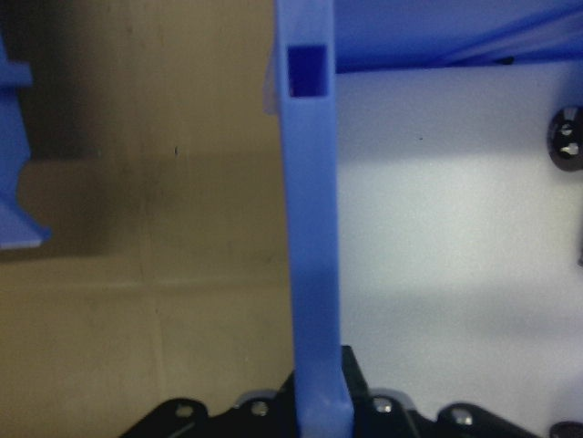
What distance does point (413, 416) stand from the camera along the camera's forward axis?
0.364 feet

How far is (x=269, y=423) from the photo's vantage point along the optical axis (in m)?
0.107

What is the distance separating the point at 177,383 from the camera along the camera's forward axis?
1.091 feet

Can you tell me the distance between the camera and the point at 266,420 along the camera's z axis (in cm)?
10.9
